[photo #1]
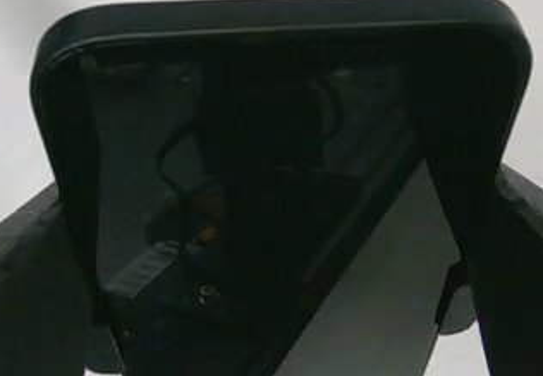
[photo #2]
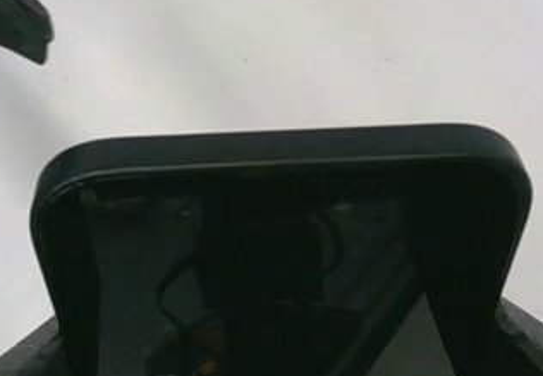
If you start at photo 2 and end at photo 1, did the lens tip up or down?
down
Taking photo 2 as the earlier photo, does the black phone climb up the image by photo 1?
yes
